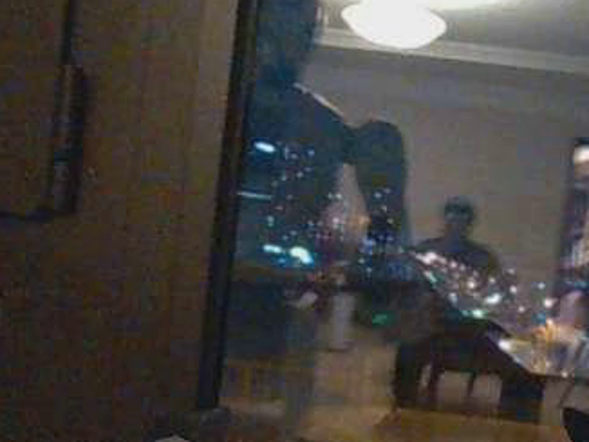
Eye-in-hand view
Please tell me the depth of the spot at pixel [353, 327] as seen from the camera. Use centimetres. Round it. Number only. 52
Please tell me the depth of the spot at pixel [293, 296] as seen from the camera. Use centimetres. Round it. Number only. 52
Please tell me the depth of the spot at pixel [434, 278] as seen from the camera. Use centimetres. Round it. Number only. 51
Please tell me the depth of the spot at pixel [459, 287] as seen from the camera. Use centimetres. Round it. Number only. 51
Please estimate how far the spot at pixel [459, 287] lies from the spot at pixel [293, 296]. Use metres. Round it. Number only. 0.12
